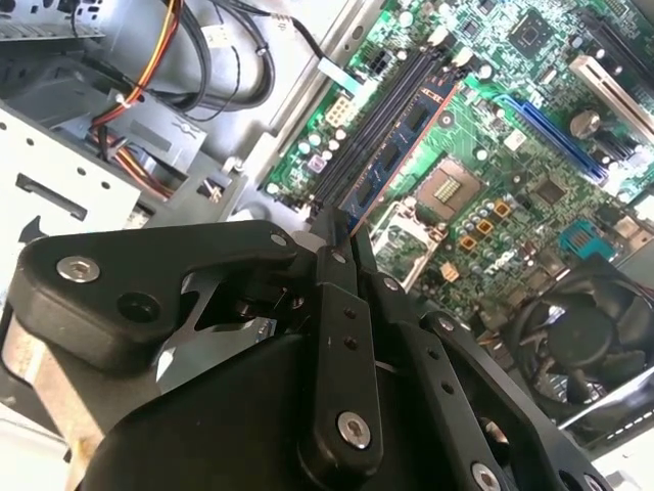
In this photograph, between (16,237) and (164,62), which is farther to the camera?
(164,62)

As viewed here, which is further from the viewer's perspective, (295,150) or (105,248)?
(295,150)

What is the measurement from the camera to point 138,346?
0.213 feet

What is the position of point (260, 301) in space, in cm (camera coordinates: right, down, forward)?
(-1.8, 1.5, 11.0)

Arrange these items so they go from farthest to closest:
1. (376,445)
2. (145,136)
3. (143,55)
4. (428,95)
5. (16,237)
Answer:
(143,55)
(145,136)
(16,237)
(428,95)
(376,445)

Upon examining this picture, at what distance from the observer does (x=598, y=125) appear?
284mm

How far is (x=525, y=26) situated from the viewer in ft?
0.850

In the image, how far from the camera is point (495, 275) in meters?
0.355

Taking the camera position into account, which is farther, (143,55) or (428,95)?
(143,55)

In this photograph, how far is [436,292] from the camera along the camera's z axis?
36.2 centimetres

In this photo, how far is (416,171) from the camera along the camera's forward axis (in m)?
0.309

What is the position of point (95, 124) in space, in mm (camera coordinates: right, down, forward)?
(-143, -75, 249)

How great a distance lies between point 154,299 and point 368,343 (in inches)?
1.69

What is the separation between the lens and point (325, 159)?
0.295 m

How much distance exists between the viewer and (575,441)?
24.4 cm

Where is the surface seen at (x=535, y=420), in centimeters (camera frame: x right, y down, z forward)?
(4.7, 3.9, 9.0)

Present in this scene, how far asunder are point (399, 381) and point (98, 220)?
0.146 metres

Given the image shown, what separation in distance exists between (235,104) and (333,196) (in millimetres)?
98

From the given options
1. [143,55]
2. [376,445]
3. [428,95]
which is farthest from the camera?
[143,55]

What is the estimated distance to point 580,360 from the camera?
0.252m

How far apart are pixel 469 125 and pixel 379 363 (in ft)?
0.810

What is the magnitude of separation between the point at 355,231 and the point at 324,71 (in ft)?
0.515

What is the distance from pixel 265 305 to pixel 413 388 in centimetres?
4.7
